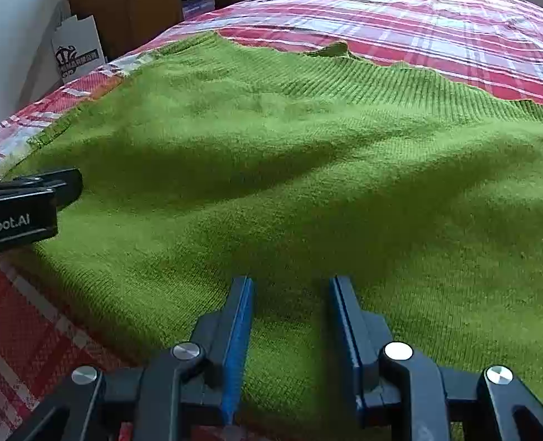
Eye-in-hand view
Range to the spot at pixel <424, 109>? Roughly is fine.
Approximately 19 centimeters.
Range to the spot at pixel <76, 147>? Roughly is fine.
Approximately 18 centimeters.
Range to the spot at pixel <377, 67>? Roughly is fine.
Approximately 24 centimeters.
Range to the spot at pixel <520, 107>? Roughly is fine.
Approximately 20 centimeters.
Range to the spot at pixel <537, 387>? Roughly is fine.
Approximately 8 centimeters.
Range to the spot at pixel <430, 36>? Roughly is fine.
Approximately 36 centimeters.
